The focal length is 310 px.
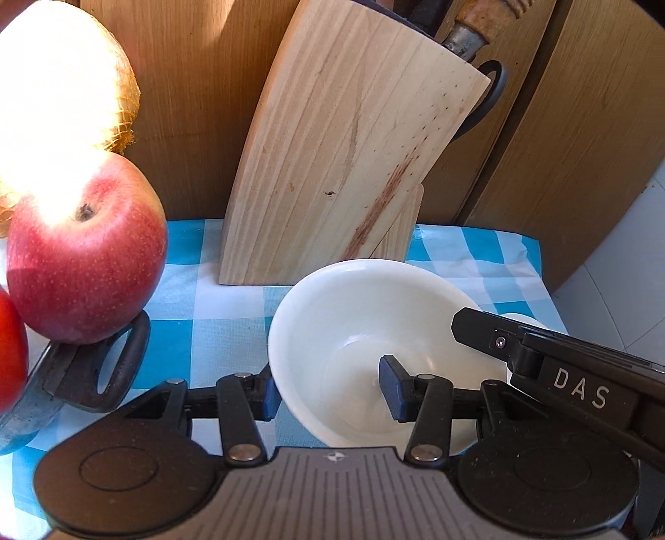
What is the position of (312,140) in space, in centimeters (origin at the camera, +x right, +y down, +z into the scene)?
(-1.2, -8.2, 15.7)

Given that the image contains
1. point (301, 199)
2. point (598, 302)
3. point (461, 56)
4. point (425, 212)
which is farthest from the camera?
point (598, 302)

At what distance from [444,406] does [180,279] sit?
0.23 metres

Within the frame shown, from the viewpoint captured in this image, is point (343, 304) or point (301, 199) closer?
point (343, 304)

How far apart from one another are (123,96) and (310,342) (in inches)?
6.88

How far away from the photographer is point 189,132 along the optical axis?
205mm

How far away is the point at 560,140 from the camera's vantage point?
0.24 metres

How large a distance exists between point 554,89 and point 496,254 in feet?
0.68

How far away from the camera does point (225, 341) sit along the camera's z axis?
216 mm

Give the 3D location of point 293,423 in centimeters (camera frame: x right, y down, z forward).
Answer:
(-2.8, 9.0, 19.0)

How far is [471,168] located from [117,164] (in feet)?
0.99

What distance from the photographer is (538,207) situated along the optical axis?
33.2 centimetres

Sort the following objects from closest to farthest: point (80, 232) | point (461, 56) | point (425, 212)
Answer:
1. point (80, 232)
2. point (461, 56)
3. point (425, 212)

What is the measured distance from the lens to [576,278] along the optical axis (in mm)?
504

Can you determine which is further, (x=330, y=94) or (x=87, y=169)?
(x=330, y=94)

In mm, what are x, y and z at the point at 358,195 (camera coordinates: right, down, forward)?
(15, -60, 194)

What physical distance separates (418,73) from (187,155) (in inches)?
7.56

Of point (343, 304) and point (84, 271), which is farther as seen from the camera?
point (343, 304)

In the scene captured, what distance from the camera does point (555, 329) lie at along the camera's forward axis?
28.8cm

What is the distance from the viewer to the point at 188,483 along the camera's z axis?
0.156 ft

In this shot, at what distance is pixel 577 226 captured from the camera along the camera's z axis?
37.4cm

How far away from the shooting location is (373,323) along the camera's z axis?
0.17 meters

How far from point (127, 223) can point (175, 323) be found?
13.6 centimetres
